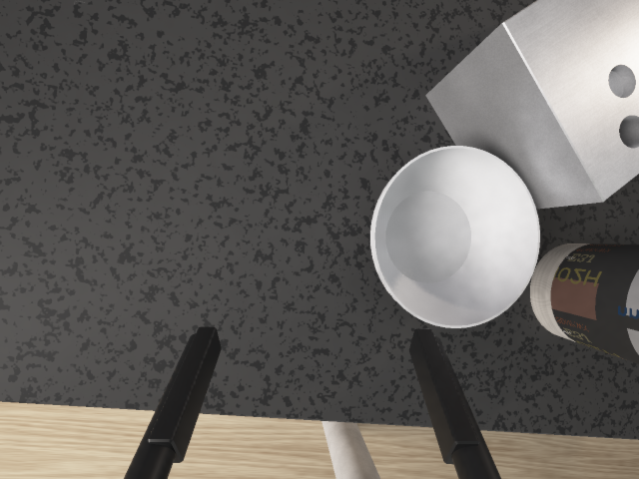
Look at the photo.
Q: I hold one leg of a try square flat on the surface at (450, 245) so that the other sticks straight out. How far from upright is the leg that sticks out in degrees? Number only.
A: 0
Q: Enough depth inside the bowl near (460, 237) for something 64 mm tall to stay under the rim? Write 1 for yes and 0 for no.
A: 0
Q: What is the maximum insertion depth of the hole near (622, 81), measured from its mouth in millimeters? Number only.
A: 5
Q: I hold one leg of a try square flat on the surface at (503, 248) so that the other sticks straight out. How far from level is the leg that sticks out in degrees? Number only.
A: 32
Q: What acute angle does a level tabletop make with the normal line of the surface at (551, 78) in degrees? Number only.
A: 90
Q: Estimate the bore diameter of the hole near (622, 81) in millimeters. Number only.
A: 15
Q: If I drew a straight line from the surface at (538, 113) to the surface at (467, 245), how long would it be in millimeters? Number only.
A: 80
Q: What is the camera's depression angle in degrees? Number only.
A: 81
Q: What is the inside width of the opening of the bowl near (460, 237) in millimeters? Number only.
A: 91
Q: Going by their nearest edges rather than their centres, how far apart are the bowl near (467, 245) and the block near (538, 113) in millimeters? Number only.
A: 5
